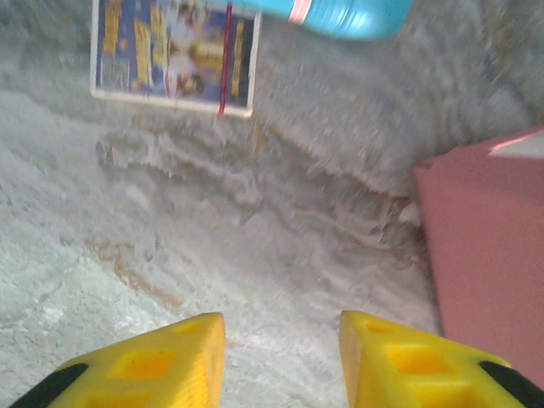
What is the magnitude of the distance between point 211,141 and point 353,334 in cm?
16.5

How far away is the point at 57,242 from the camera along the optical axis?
0.197 meters

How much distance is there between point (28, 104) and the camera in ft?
0.601

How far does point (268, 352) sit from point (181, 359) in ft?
0.642

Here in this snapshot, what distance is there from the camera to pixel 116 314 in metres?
0.211

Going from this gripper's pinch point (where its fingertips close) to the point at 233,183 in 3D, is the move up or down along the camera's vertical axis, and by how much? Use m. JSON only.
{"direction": "up", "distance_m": 0.049}

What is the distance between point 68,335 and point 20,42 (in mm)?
171

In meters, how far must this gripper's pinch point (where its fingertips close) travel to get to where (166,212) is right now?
0.142

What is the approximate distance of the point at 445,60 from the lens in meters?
0.254

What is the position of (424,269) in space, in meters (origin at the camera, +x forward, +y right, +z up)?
(0.274, 0.122, -0.054)

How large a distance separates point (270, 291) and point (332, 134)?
0.394 ft

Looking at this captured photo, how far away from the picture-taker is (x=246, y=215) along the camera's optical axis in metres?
0.226

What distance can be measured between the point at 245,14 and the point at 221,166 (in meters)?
0.091

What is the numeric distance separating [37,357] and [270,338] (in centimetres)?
14.8

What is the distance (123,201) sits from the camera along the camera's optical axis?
0.204 metres

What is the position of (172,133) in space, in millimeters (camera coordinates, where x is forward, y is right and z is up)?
(206, -64, 44)

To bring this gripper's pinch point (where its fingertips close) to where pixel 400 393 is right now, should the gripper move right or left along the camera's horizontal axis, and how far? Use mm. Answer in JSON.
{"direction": "right", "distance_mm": 19}

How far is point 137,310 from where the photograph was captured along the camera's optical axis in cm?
21.5

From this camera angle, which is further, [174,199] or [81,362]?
[174,199]

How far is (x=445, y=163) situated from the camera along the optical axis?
23.8cm

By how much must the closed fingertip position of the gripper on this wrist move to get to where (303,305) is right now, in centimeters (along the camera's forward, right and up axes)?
(15.5, 1.9, -4.0)

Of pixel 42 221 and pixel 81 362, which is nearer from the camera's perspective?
pixel 81 362

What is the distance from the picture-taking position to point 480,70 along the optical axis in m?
0.264

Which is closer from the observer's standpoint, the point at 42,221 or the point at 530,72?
the point at 42,221

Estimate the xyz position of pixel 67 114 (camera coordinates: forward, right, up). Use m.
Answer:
(0.189, -0.120, 0.052)

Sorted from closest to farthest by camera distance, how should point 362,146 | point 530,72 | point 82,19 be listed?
1. point 82,19
2. point 362,146
3. point 530,72

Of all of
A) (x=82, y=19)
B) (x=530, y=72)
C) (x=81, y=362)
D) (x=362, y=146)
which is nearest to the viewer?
(x=81, y=362)
